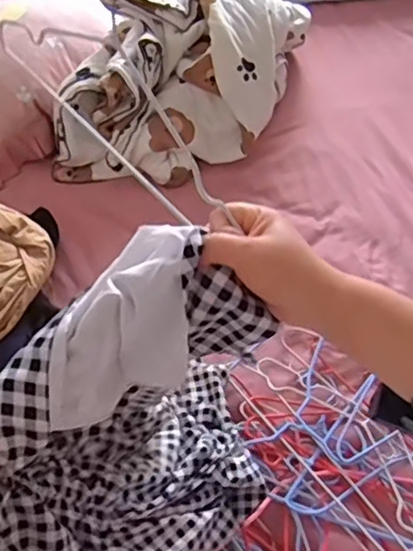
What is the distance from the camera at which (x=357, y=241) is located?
3.669ft

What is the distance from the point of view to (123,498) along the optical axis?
0.667 meters

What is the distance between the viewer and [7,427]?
455mm

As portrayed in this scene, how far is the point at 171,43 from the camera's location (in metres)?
1.231

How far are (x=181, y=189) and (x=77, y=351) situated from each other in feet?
2.559

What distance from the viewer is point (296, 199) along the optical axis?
1181 mm

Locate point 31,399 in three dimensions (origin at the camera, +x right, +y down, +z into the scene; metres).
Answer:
(-0.131, 0.093, 0.457)

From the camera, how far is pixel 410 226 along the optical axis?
1140mm

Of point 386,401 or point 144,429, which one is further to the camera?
point 144,429

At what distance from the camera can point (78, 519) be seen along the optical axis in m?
0.619

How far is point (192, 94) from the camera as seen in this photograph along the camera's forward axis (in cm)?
122.3

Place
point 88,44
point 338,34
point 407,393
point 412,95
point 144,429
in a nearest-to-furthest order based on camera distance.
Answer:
point 407,393
point 144,429
point 88,44
point 412,95
point 338,34

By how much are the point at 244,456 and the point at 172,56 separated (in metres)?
0.831

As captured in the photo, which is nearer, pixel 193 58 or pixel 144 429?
pixel 144 429

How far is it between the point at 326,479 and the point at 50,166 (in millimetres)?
811

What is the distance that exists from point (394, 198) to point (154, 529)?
791 mm

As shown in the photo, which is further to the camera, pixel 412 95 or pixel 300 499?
pixel 412 95

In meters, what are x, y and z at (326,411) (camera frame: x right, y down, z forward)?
(0.182, 0.206, 0.909)

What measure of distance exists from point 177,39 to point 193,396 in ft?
2.423

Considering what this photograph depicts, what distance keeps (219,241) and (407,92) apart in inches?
43.50

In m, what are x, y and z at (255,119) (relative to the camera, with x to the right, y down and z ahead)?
(0.097, -0.311, 1.187)

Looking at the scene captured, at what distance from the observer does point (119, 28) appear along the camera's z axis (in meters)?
1.237

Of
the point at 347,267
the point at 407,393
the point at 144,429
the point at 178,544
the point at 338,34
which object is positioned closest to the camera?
the point at 407,393
